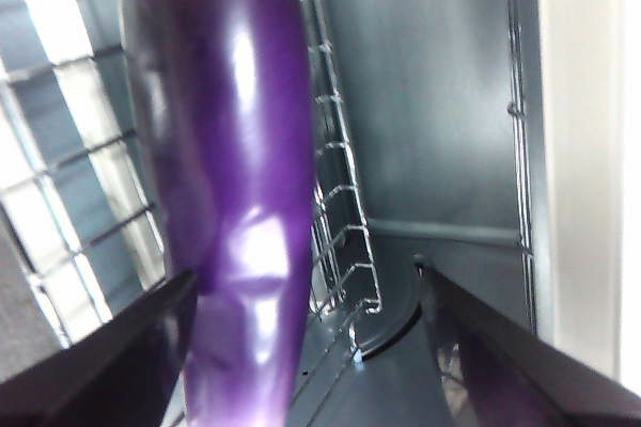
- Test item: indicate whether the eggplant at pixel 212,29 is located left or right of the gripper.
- Left
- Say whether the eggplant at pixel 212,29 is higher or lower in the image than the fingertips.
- Higher
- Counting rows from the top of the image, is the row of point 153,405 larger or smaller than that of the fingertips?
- Larger
